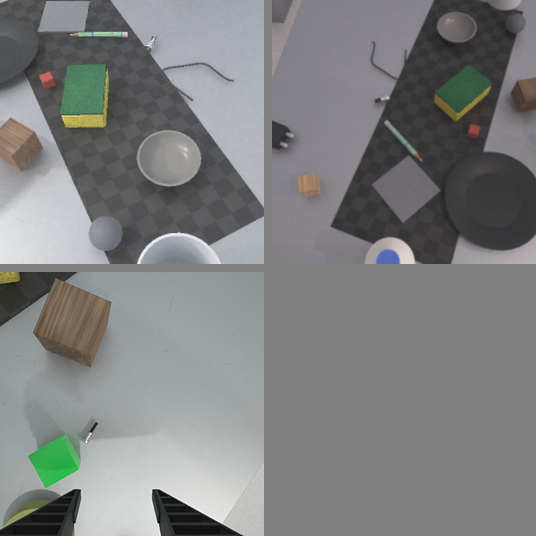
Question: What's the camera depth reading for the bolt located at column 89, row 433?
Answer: 0.210 m.

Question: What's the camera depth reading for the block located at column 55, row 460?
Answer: 0.178 m.

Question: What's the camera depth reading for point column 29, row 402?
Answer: 0.205 m.

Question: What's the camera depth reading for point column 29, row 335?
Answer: 0.208 m.

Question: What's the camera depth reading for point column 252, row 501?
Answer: 1.292 m.

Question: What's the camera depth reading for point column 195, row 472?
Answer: 0.234 m.

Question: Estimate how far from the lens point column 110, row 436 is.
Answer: 0.219 m.

